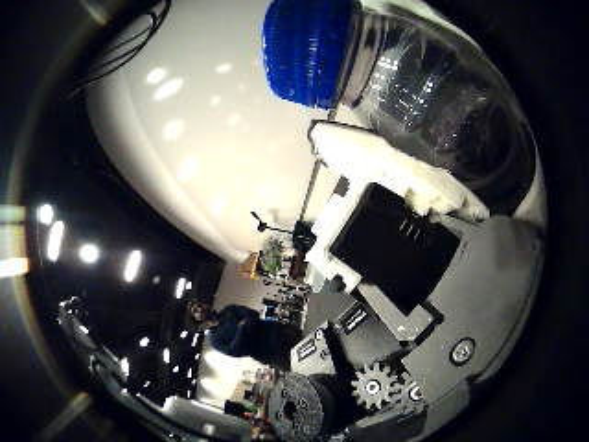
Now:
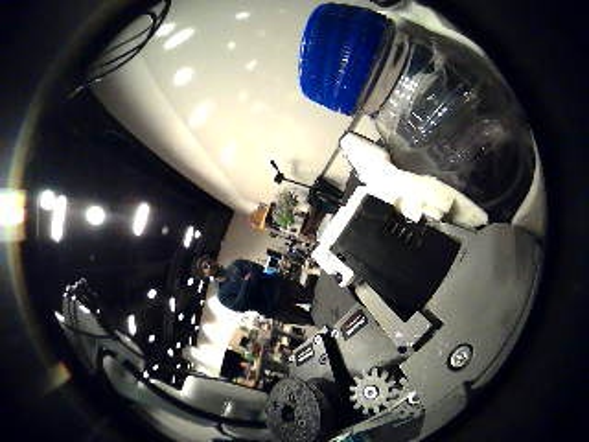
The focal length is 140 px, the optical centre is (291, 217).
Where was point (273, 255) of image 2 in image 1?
[269, 304]
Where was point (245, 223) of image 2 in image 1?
[237, 273]
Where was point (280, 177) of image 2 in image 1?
[263, 226]
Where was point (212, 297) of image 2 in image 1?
[209, 352]
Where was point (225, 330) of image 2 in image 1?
[226, 386]
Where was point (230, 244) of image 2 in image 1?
[224, 294]
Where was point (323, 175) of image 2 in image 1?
[301, 220]
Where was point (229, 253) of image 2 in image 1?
[223, 302]
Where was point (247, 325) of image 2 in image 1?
[249, 378]
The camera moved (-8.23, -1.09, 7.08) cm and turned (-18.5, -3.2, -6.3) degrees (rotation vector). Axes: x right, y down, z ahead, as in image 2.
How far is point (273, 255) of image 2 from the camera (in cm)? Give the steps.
Match in image 1: (269, 304)
Lens distortion: too large to triangulate
Depth by eye: about 582.3 cm
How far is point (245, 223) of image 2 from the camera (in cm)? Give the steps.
Match in image 1: (237, 273)
Lens distortion: small
Without the rotation = (237, 273) rotated by (18.5, 3.2, 6.3) degrees = (246, 219)
Parallax in y = 219 - 223 = -4 px, too small to triangulate
Depth by eye: about 678.4 cm
